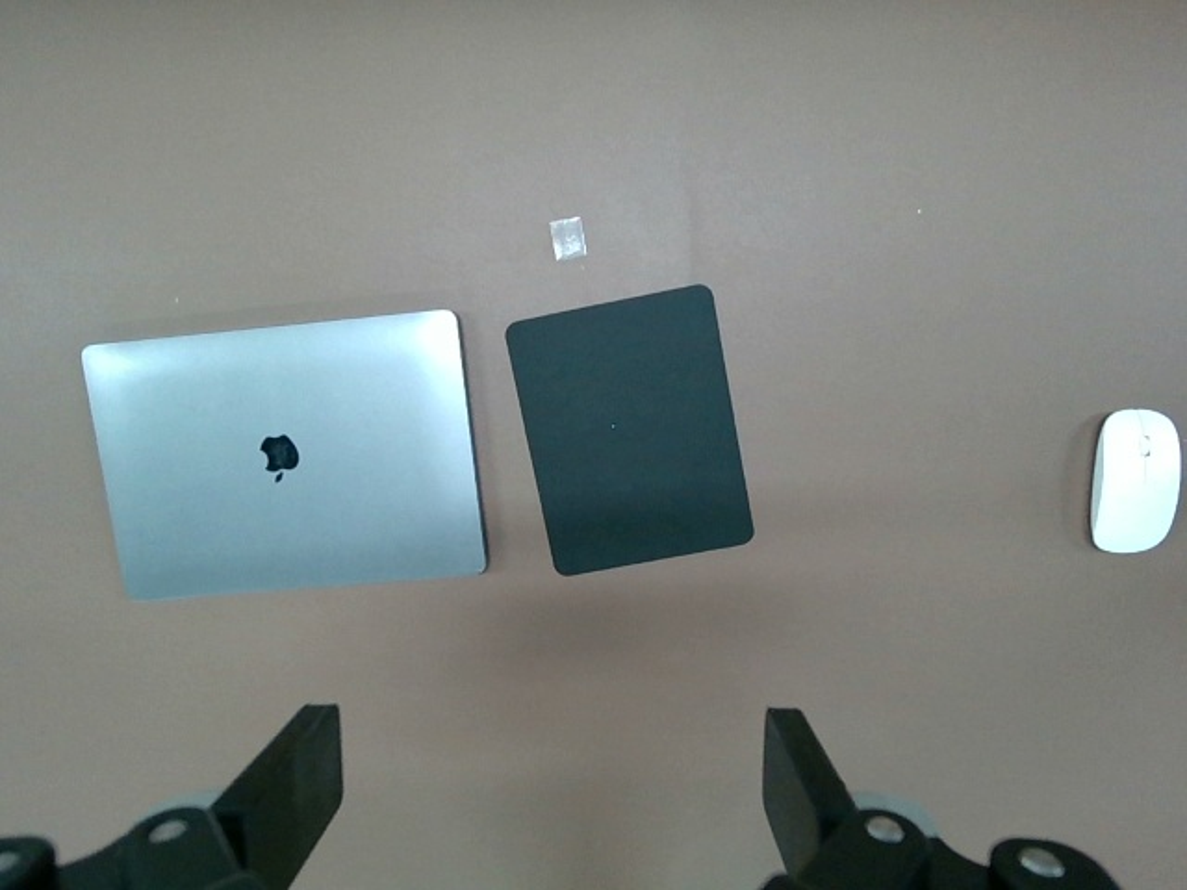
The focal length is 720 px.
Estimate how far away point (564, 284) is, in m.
0.55
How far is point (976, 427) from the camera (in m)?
0.55
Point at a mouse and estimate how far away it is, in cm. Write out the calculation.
Pixel: (1139, 462)
Edge pixels: (1135, 410), (1135, 551)
Apparent size = 551 - 410 = 141 px
True size: about 11.0 cm
Depth = focal length * true size / apparent size = 720 * 11.0 / 141 = 56.2 cm
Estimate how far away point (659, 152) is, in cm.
52.9
